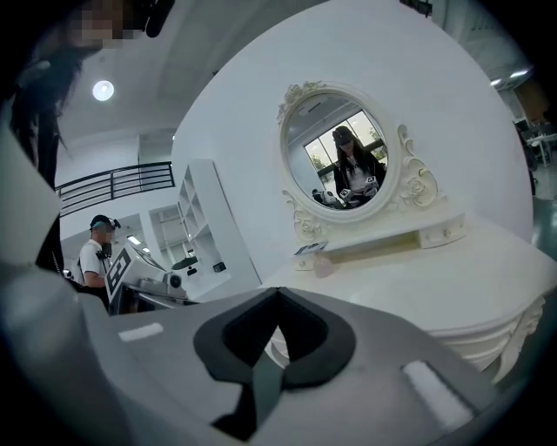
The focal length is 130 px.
**Does the bottle at pixel (x=322, y=264) appear deeper in the image than point (x=235, y=231)? Yes or no?**
No

**Camera-wise, point (x=202, y=287) or point (x=178, y=144), which is closer? Reply in plain English.**
Should be point (x=202, y=287).

**Tell me how far it is between the bottle at pixel (x=322, y=264) and point (x=243, y=144). Use cm. A rough figure will do. Reply in plain English.**
Roughly 91 centimetres.

**Would you say point (x=392, y=219) or point (x=219, y=175) is farther from the camera? Reply in plain English.**
It would be point (x=219, y=175).

**depth from camera for point (x=312, y=181)
Use cm. A rough figure will do. Reply in plain English.**
Around 62 centimetres.

